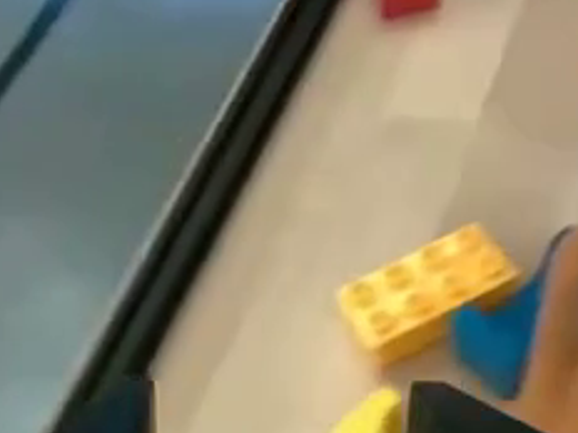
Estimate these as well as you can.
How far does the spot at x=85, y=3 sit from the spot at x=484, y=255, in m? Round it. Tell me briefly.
roughly 1.9 m
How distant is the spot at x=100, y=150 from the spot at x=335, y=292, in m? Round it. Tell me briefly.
Somewhere around 1.4 m.
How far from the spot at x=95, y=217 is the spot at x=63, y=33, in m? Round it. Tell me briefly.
About 0.6 m apart.
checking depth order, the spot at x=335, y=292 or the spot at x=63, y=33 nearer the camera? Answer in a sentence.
The spot at x=335, y=292 is nearer.
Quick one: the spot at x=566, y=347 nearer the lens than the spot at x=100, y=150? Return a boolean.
true
